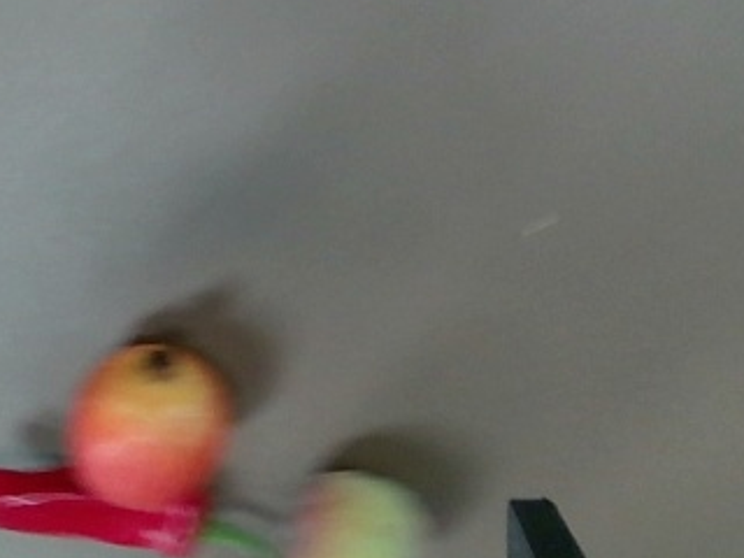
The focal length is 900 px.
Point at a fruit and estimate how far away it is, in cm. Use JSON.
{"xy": [149, 417], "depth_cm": 43.0}
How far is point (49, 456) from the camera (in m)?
0.511
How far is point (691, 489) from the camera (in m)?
0.459
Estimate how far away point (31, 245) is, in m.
0.464
